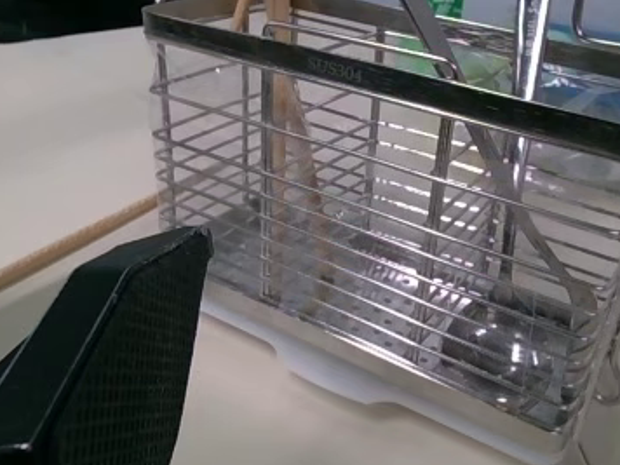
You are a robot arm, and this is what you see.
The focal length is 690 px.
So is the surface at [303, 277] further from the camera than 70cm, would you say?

No

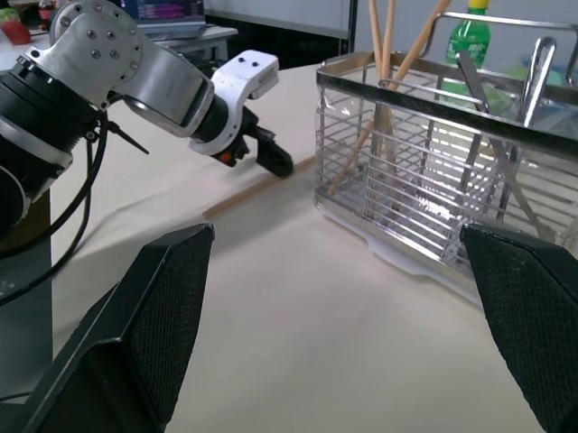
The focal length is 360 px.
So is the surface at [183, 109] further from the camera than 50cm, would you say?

No

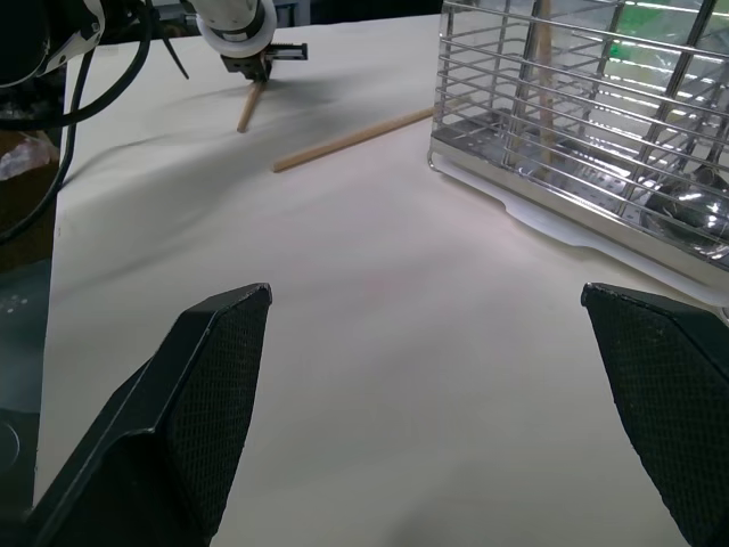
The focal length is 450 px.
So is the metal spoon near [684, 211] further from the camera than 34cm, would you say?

No

